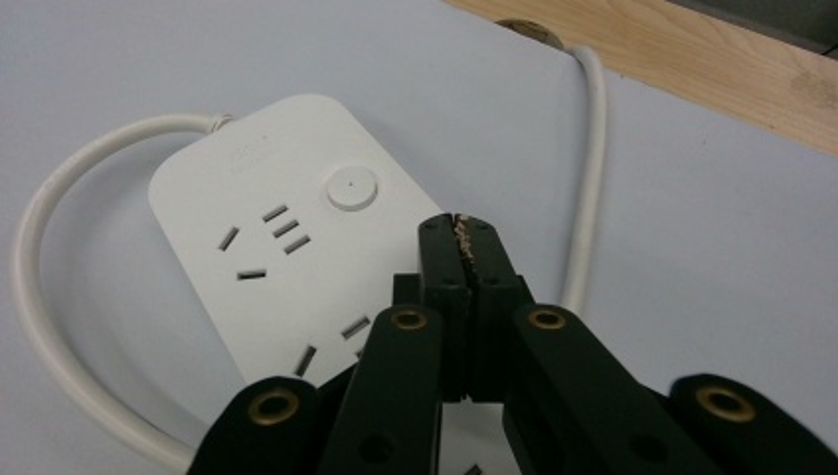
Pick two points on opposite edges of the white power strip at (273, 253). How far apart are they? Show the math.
Actual size ~ 6.6 cm
Edges: (198, 295), (411, 178)
Size in pixels = sqrt((411 - 198)**2 + (295 - 178)**2) = 243 px
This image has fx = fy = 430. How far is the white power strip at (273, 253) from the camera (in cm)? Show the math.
Distance = focal length * actual size / size in pixels = 430 * 6.6 / 243 = 11.7 cm
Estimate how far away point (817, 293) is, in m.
0.15
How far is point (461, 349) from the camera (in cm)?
7.8
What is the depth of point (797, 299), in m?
0.15
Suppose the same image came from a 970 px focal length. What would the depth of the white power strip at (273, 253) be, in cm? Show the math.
Distance = focal length * actual size / size in pixels = 970 * 6.6 / 243 = 26.3 cm
